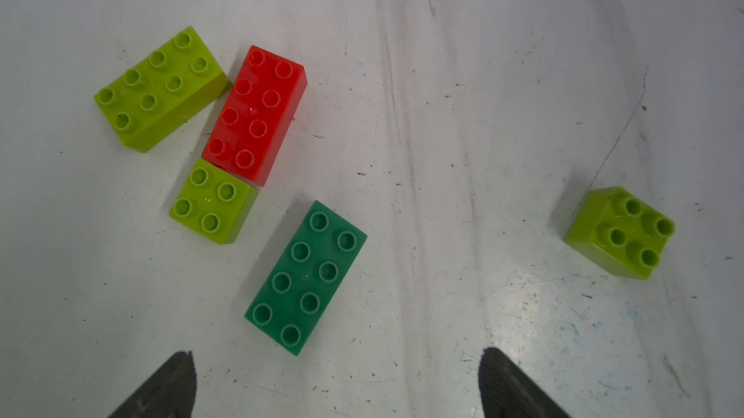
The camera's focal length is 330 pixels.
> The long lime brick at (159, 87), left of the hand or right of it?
I'm going with left.
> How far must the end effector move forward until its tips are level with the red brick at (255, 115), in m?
0.100m along the approach axis.
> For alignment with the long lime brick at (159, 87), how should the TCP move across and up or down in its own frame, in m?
Move the gripper 0.088m left and 0.051m up.
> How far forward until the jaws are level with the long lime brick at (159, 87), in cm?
10.8cm along the approach axis.
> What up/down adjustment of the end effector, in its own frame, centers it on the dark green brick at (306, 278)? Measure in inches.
It's 0.8in down.
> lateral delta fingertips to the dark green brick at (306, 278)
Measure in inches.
0.4in left or so.
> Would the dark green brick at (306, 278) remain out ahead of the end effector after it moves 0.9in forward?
yes
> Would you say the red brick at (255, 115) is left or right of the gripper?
Left for the red brick at (255, 115).
